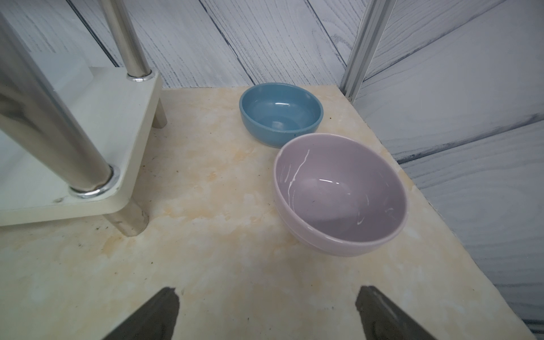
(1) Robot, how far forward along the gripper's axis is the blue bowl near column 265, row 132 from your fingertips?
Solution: 16.3 centimeters
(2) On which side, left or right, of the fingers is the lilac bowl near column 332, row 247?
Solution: right
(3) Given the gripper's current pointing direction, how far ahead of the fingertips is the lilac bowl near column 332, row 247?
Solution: 3.5 centimeters
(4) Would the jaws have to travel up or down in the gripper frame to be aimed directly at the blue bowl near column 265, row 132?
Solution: up
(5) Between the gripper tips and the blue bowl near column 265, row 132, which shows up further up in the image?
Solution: the blue bowl near column 265, row 132
